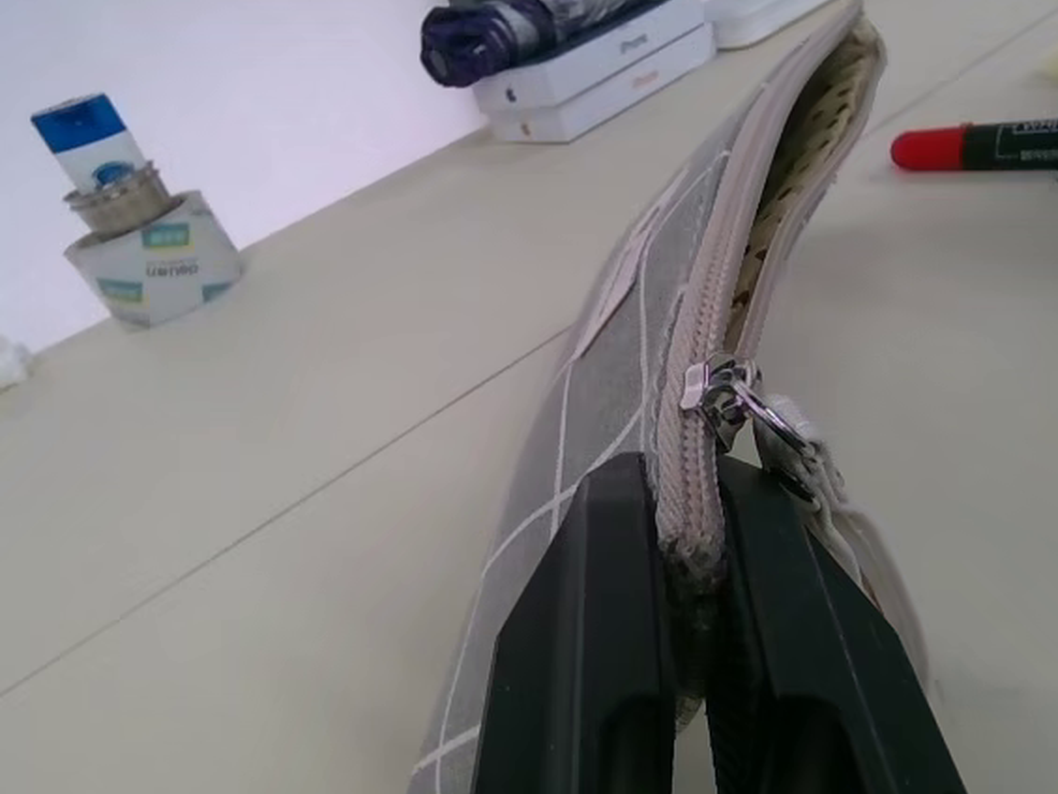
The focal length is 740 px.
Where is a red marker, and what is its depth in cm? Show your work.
Location: (1034, 143)
Endpoints: (996, 124), (999, 169)
Size in the image = sqrt((999 - 996)**2 + (169 - 124)**2) = 45 px
Physical size ~ 1.8 cm
Depth = focal length * physical size / size in the image = 740 * 1.8 / 45 = 29.6 cm
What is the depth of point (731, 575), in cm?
6.7
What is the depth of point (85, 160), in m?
0.447
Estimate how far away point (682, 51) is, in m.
0.584
